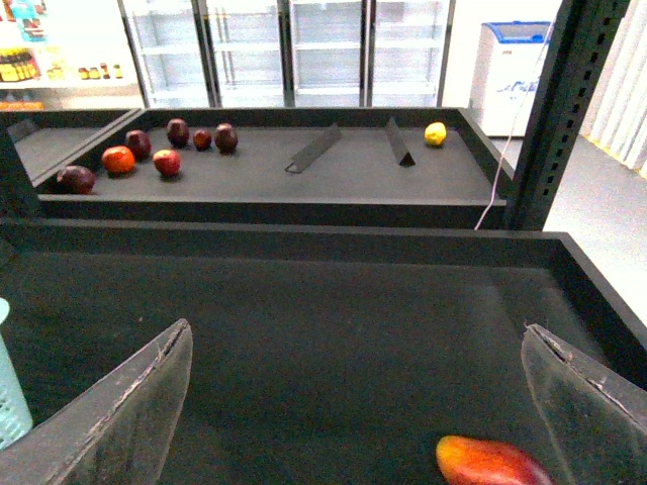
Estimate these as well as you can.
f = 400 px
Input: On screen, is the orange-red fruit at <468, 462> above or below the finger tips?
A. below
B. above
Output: A
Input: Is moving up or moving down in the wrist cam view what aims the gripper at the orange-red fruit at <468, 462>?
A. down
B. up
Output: A
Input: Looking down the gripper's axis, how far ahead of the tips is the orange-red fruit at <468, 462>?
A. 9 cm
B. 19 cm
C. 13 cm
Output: B
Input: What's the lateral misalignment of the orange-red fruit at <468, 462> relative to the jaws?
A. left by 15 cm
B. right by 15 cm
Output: B
